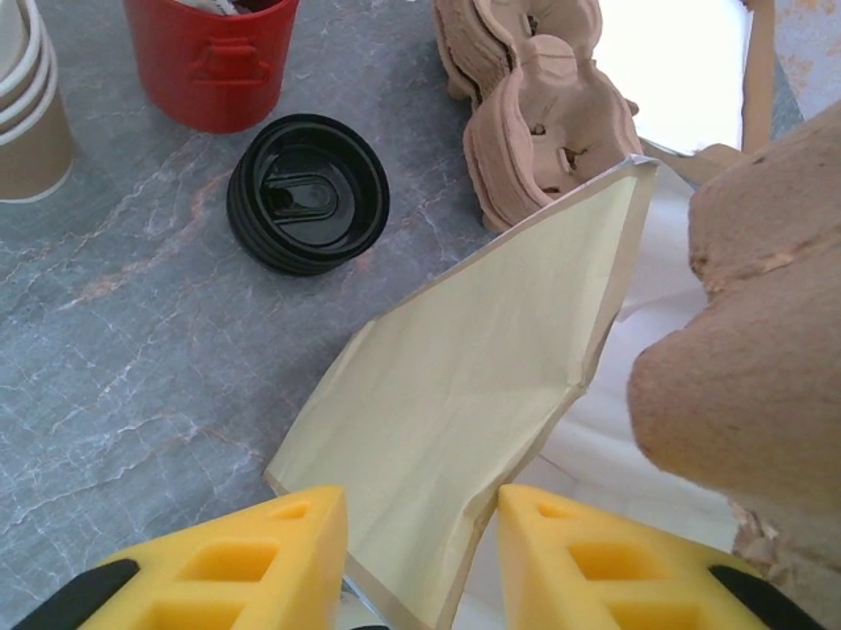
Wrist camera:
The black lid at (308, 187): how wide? around 3.4 in
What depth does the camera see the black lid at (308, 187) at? around 12.4 in
